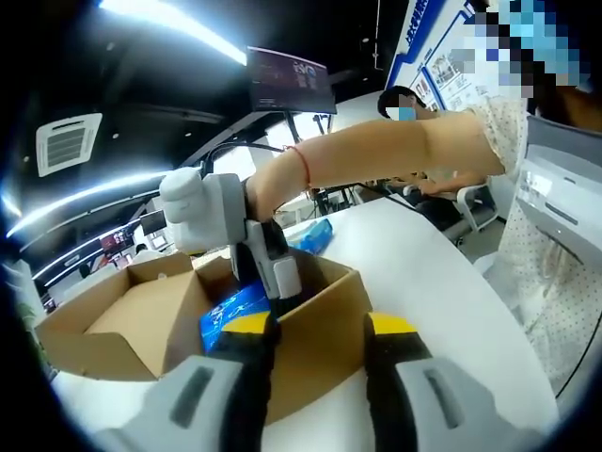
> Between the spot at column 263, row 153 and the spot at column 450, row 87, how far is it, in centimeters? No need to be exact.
Around 414 centimeters
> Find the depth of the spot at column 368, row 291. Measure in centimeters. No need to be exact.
Around 26 centimeters
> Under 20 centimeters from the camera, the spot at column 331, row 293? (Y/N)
Y
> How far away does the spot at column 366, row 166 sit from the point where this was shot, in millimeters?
Around 212 millimeters
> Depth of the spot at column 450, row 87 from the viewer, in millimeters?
Around 1447 millimeters
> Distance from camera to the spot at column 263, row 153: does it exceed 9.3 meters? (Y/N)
N
